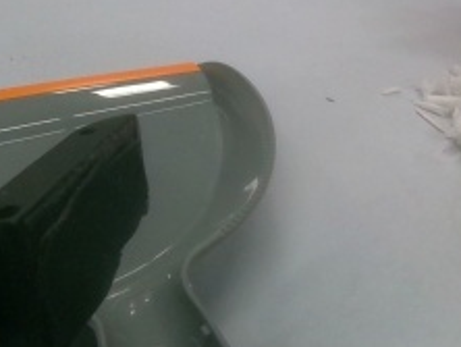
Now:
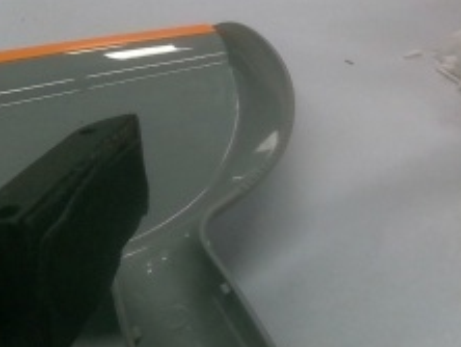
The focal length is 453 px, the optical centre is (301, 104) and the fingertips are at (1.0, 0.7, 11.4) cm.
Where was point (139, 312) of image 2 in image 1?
out of view
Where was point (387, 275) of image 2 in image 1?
[364, 311]
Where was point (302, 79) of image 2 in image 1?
[282, 117]
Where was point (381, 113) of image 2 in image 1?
[360, 150]
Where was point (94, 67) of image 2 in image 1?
[80, 106]
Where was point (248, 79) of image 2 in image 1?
[231, 118]
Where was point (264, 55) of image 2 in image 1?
[246, 93]
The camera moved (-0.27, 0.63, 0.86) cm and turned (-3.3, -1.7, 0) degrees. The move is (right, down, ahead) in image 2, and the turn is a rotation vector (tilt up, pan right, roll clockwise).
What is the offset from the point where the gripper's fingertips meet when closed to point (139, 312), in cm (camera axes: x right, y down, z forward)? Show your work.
Match in image 1: out of view, so can't triangulate
Depth ≈ 11.9 cm
Right of the camera = (x − centre x) × depth / focal length = (139 − 301) × 11.9 / 453 = -4.3 cm
Down from the camera = (y − centre y) × depth / focal length = (312 − 104) × 11.9 / 453 = 5.5 cm
From the fingertips = (right, down, depth) − fingertips = (-4.3, 5.5, 11.9) − (1.0, 0.7, 11.4) = (-5.3, 4.8, 0.5) cm
Is that point where the fingertips would close? no
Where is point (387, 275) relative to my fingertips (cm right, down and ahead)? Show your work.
Match in image 1: (364, 311)
Lens distortion: small
With the camera's turn undone = (364, 311) rotated by (3.3, 1.7, 0) degrees = (376, 281)
Disparity in x = 376 − 387 = -11 px
Pixels from centre = 376 − 301 = 75 px
Depth = (focal length × move right − pixels from centre × move ahead) / disparity = (453 × (-0.27) − 75 × 0.86) / (-11) = (-122.31 − 64.5) / (-11) = -186.81 / (-11) = 17.0 cm
Right of the camera = (x − centre x) × depth / focal length = (387 − 301) × 17.0 / 453 = 3.2 cm
Down from the camera = (y − centre y) × depth / focal length = (275 − 104) × 17.0 / 453 = 6.4 cm
From the fingertips = (right, down, depth) − fingertips = (3.2, 6.4, 17.0) − (1.0, 0.7, 11.4) = (2.2, 5.7, 5.6) cm
Is that point where the fingertips would close? no
